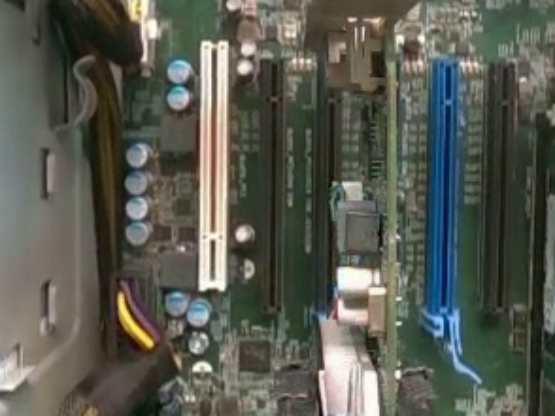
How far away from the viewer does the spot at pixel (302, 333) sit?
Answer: ~0.275 m
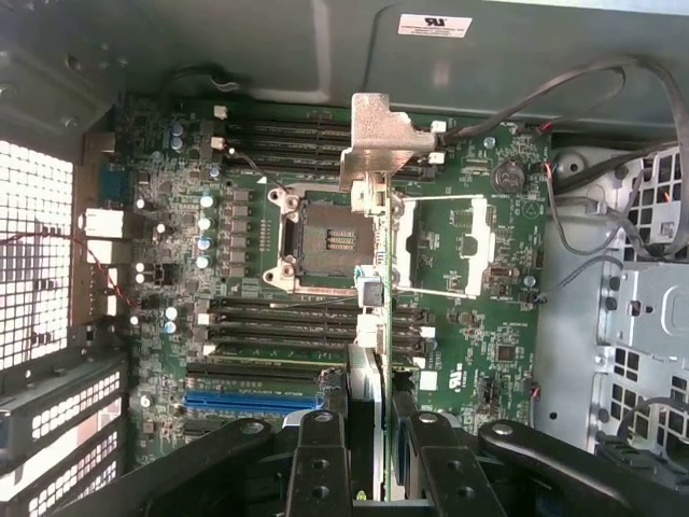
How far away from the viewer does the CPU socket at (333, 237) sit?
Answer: ~0.292 m
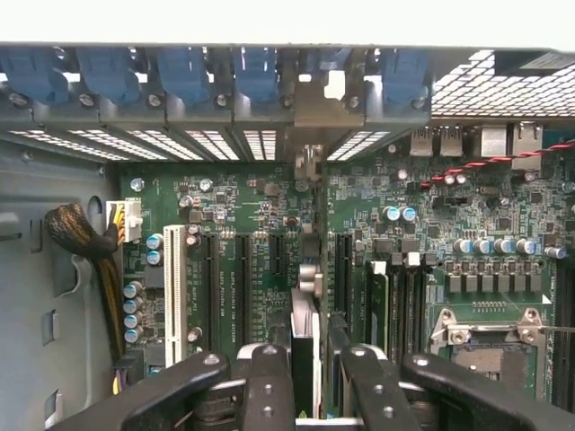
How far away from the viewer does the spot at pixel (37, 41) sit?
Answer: ~0.066 m
